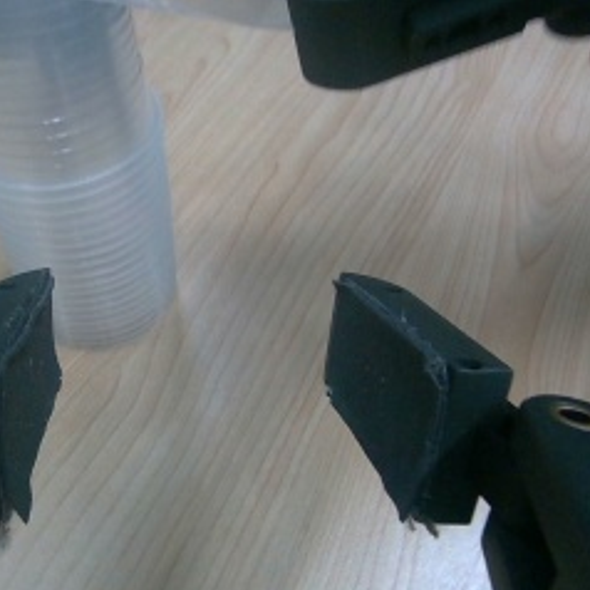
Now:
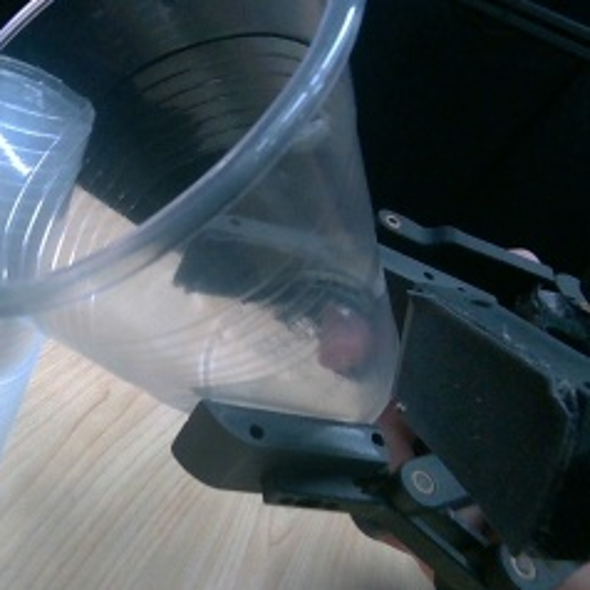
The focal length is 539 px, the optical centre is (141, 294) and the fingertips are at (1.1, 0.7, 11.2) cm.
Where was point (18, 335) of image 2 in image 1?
[130, 94]
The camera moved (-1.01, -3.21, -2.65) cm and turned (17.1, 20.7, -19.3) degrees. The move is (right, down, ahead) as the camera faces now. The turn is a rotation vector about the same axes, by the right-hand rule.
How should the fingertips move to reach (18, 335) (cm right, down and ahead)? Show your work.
Same point in image 1: (130, 94)
Lens distortion: small
With the camera's turn undone = (130, 94) rotated by (-17.1, -20.7, 19.3) degrees = (-24, 231)
Shift in y = 231 − 335 = -104 px
Pixels from centre = 231 − 294 = -63 px
Depth = (focal length × move down − pixels from centre × move ahead) / shift = (539 × (-3.21) − (-63) × (-2.65)) / (-104) = (-1730.19 − 166.95) / (-104) = -1897.14 / (-104) = 18.2 cm
Right of the camera = (x − centre x) × depth / focal length = (18 − 141) × 18.2 / 539 = -4.2 cm
Down from the camera = (y − centre y) × depth / focal length = (335 − 294) × 18.2 / 539 = 1.4 cm
From the fingertips = (right, down, depth) − fingertips = (-4.2, 1.4, 18.2) − (1.1, 0.7, 11.2) = (-5.3, 0.7, 7.0) cm
Is that point where the fingertips would close? no
